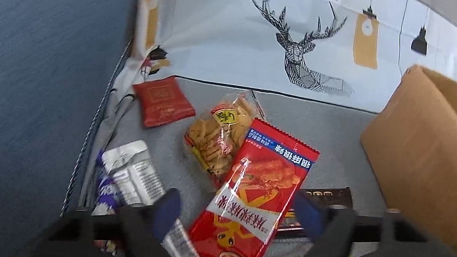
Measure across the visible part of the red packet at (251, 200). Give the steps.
True size ≈ 5.4 cm
Edges: (222, 184), (281, 218)
Size in pixels = √((281 − 222)² + (218 − 184)²) = 68 px
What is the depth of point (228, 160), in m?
0.213
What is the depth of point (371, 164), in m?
0.294
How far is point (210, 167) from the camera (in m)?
0.214
